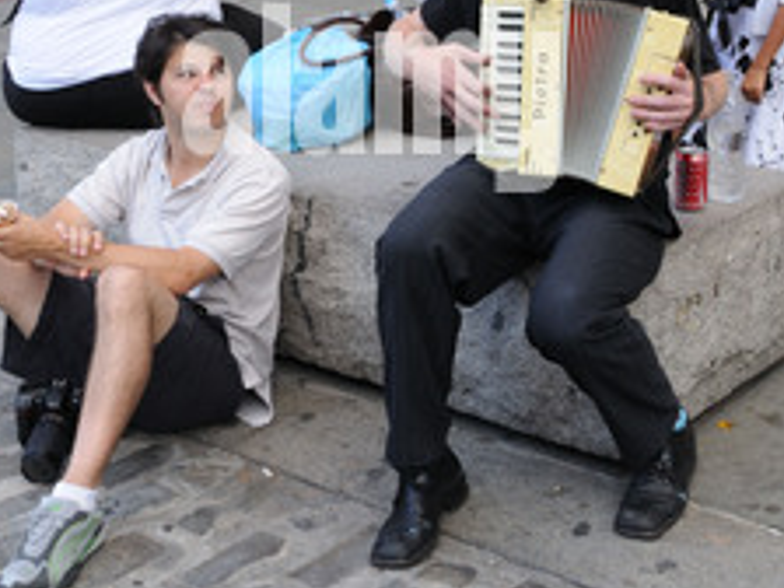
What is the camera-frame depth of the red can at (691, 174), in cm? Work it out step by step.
Edges: (691, 144), (691, 212)
True size parallel to the image plane: about 16.8 cm
Size in the image = 212 - 144 = 68 px
Focal length: about 1500 px
Depth = focal length * true size / size in the image = 1500 * 16.8 / 68 = 370.6 cm
